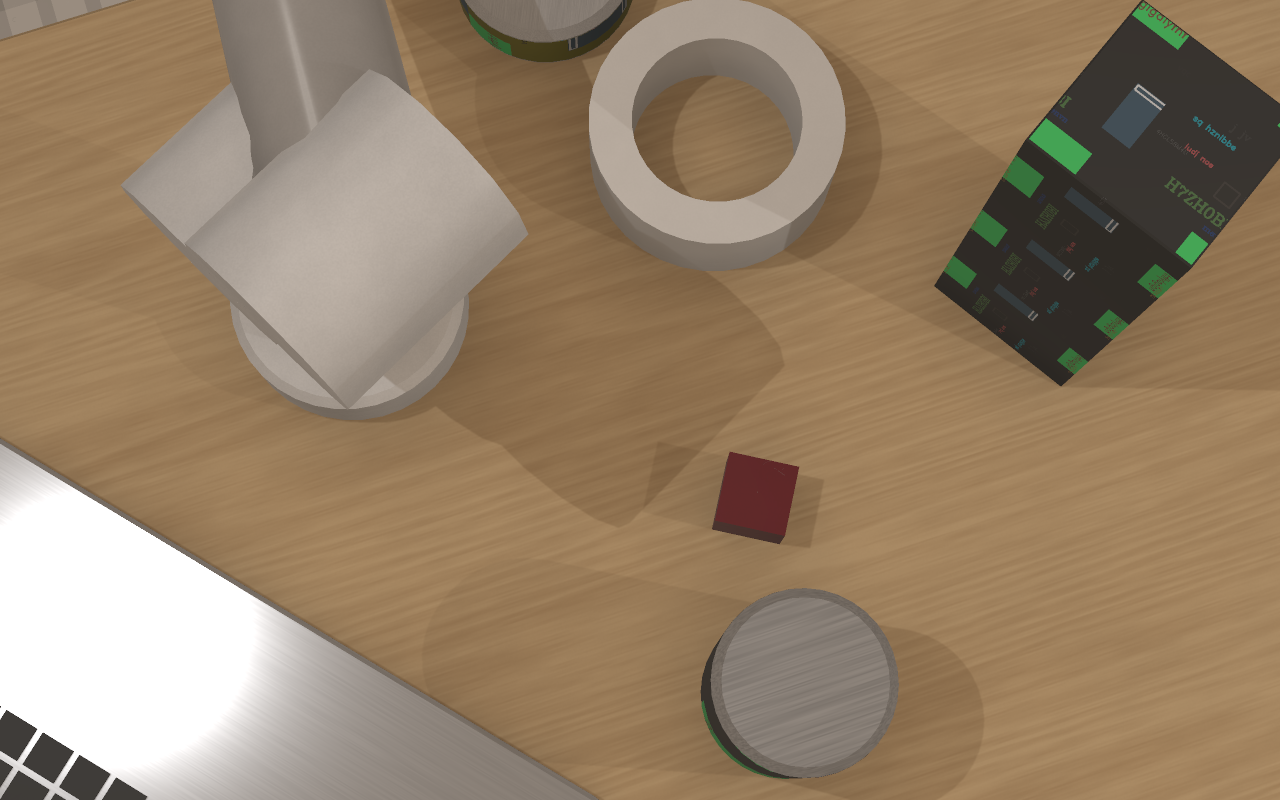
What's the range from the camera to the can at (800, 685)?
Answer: 0.790 metres or so.
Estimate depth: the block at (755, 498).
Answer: Maybe 0.883 metres.
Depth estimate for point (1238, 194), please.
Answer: Approximately 0.717 metres.
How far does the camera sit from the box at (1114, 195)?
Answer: Around 0.717 metres.
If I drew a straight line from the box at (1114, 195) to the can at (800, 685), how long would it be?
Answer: It comes to 0.224 metres.
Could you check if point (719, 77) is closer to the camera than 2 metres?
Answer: yes
